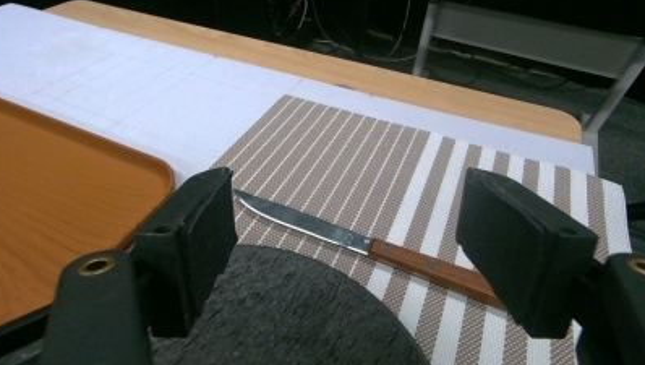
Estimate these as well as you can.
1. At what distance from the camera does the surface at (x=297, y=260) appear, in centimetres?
About 19.9 centimetres
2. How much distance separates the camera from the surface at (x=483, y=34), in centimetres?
About 142.9 centimetres
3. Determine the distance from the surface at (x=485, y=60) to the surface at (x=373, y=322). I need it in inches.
About 73.6 inches
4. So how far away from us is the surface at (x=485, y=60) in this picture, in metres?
About 1.739 metres
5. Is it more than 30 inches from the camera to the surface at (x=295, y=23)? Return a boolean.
True
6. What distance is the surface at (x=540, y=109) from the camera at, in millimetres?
About 384 millimetres
